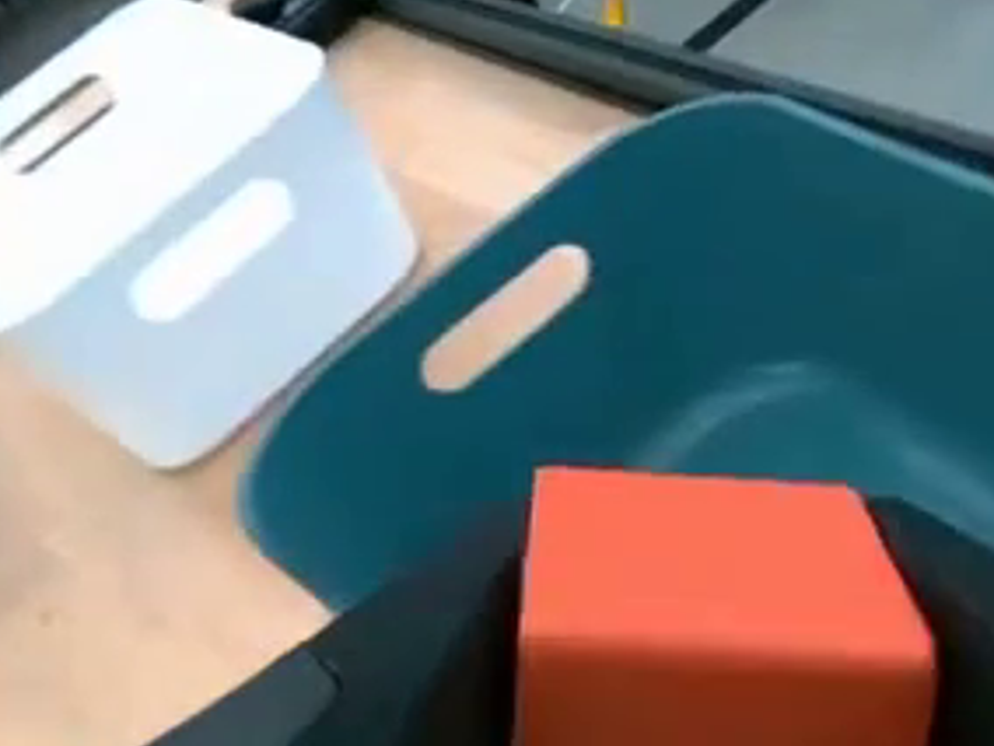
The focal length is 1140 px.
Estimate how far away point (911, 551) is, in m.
0.092
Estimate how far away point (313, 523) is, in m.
0.239
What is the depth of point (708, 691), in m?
0.079
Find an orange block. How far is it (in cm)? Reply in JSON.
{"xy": [726, 646], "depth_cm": 7.8}
